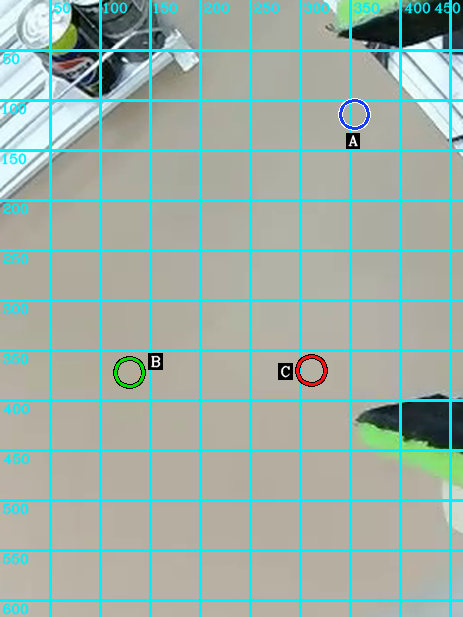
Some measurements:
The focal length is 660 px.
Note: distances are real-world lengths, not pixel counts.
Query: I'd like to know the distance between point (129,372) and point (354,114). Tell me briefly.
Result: approx 0.297 m
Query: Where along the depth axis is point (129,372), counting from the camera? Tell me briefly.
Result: Close to 0.575 m.
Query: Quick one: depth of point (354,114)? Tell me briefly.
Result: 0.545 m, roughly.
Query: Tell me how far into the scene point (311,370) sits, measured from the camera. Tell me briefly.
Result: Its depth is about 0.537 m.
